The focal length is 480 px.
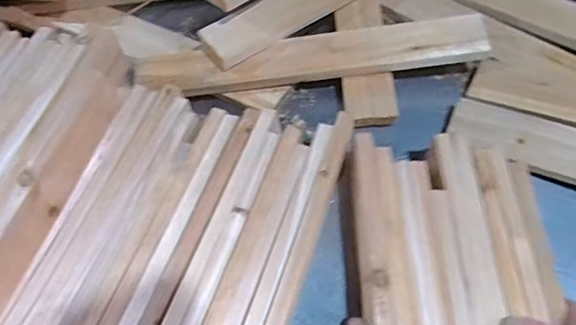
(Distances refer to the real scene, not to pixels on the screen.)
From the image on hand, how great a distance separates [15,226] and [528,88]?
0.65m

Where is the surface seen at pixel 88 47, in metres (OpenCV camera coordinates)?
(-0.246, -0.142, 0.598)

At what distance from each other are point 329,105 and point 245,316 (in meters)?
0.34

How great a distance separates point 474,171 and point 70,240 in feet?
1.52

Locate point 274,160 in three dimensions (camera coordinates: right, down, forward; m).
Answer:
(-0.017, -0.002, 0.568)

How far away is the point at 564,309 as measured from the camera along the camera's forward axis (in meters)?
0.47

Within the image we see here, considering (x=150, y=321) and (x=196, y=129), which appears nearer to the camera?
(x=150, y=321)

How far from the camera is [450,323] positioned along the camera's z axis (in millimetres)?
461

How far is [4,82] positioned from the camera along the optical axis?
22.42 inches

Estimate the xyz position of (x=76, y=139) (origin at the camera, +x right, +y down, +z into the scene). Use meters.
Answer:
(-0.244, -0.027, 0.558)

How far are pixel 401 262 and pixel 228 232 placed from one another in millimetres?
187

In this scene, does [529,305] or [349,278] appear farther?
[349,278]

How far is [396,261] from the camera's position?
49.3 centimetres

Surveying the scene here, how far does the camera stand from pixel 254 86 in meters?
0.68

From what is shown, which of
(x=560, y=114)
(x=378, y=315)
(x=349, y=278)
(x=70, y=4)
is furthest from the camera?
(x=70, y=4)

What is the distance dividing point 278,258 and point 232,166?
0.428 feet

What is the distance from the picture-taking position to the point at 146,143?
0.60m

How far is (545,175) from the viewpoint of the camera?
1.985 feet

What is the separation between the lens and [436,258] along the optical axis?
49.4 centimetres

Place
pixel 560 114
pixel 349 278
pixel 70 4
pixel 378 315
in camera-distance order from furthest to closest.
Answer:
1. pixel 70 4
2. pixel 560 114
3. pixel 349 278
4. pixel 378 315

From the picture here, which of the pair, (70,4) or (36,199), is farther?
(70,4)

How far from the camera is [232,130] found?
0.60m

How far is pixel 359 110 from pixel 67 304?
0.42 meters
